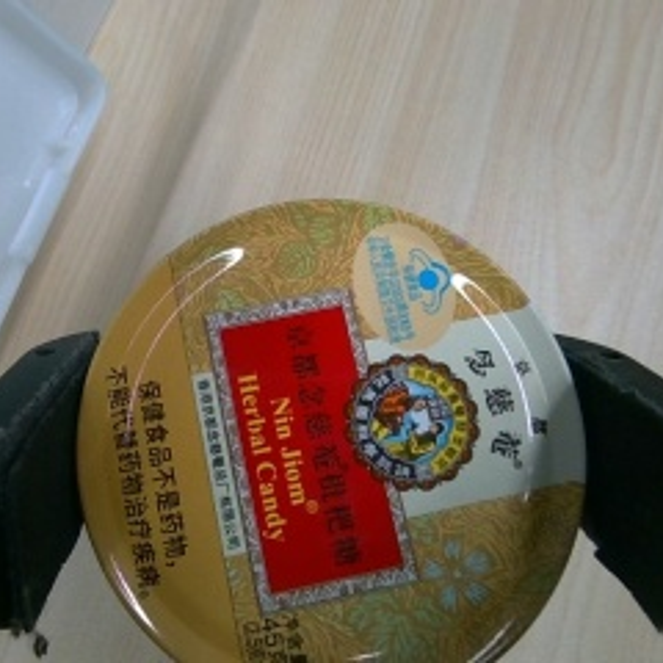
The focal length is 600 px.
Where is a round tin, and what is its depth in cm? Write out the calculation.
Location: (332, 429)
Opposite edges: (81, 430), (581, 430)
Span in the image = 581 - 81 = 500 px
Actual span: about 6.6 cm
Depth = focal length * actual span / span in the image = 600 * 6.6 / 500 = 7.9 cm
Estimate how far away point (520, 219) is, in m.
0.182
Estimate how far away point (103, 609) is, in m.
0.151
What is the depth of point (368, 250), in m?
0.081
